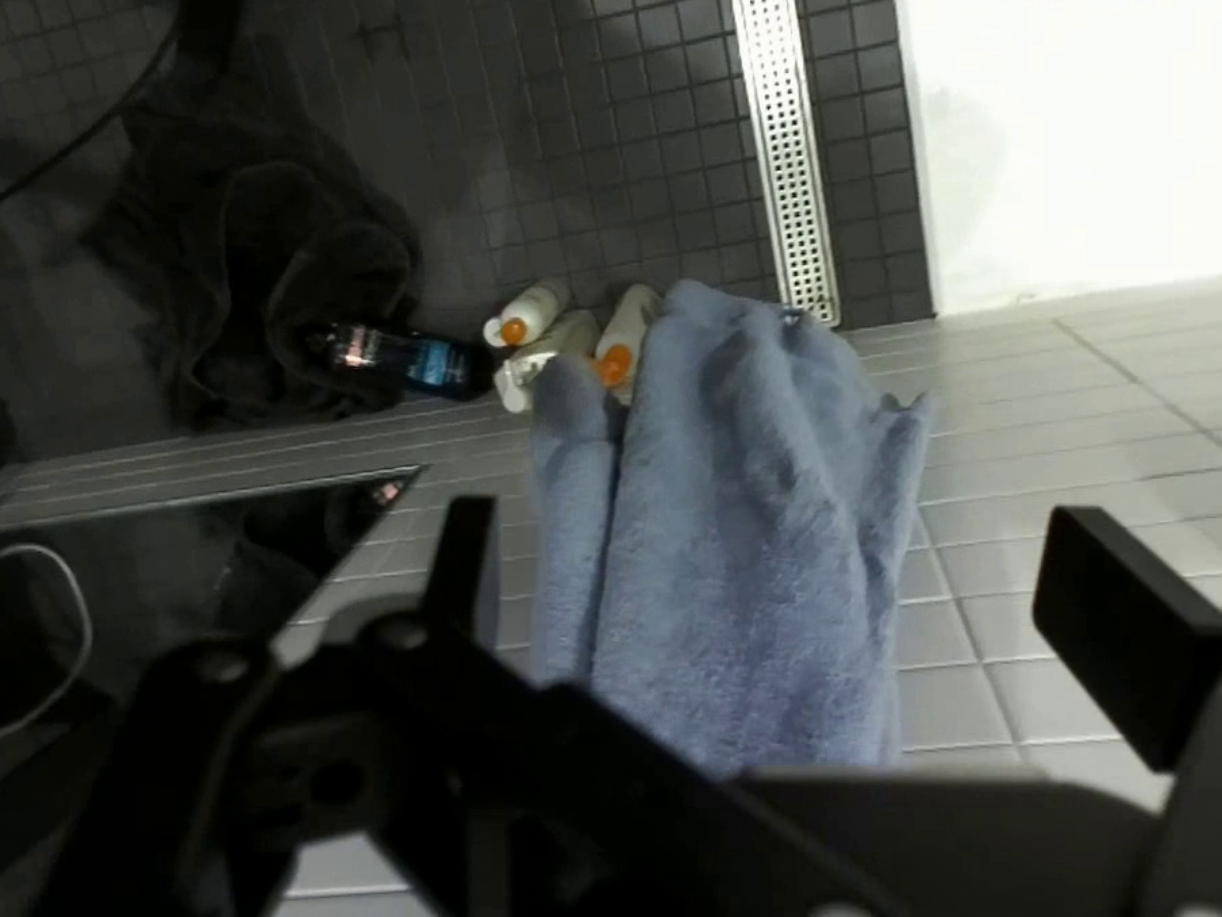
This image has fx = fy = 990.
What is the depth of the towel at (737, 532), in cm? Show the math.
Actual size ≈ 19.8 cm
Opposite edges: (541, 513), (905, 549)
Size in the image = √((905 - 541)² + (549 - 513)²) = 366 px
Distance = focal length · actual size / size in the image = 990 · 19.8 / 366 = 53.6 cm
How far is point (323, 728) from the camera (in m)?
0.11
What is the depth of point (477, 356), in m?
1.42
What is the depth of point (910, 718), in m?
0.51
